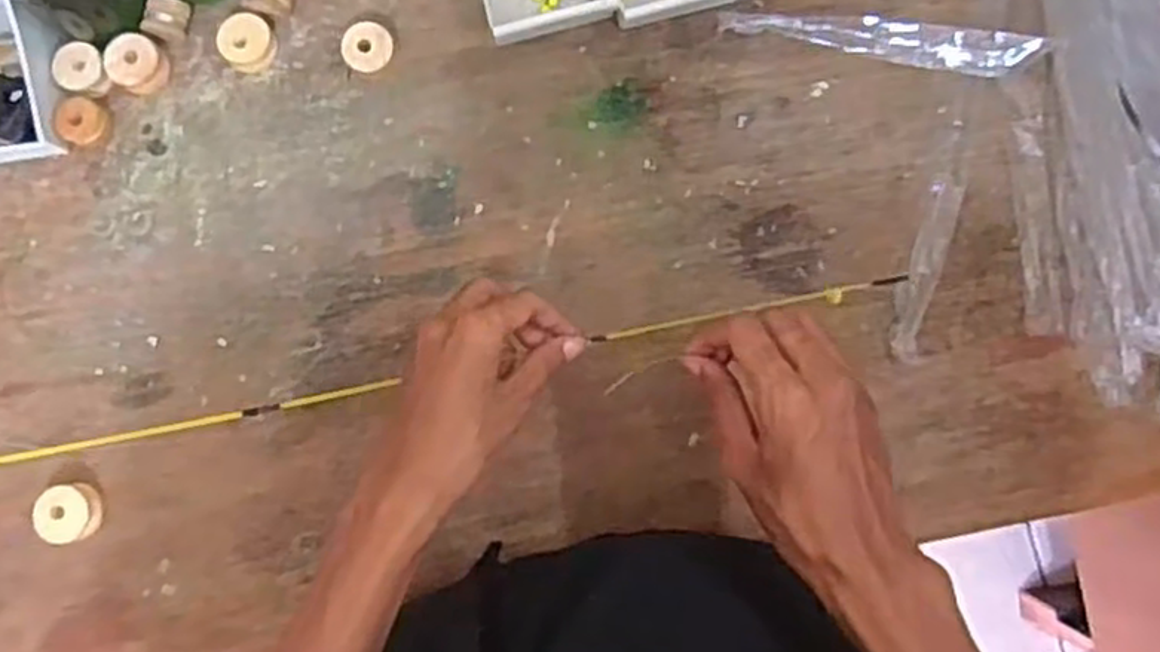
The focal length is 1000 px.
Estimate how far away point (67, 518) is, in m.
0.606
